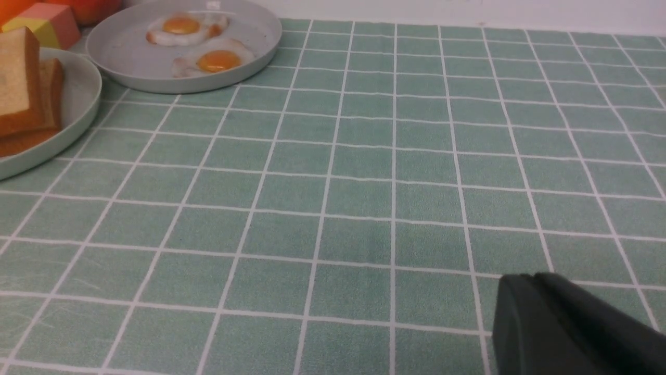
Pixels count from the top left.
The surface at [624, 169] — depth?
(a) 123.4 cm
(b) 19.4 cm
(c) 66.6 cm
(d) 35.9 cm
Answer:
d
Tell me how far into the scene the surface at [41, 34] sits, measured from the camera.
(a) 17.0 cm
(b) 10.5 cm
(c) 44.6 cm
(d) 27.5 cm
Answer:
c
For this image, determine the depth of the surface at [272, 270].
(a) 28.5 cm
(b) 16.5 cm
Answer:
a
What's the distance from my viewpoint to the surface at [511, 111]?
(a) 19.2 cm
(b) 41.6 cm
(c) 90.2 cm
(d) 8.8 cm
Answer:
b
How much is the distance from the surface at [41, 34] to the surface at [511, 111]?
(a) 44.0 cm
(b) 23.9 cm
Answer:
a
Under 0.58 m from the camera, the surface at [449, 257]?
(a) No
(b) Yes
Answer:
b
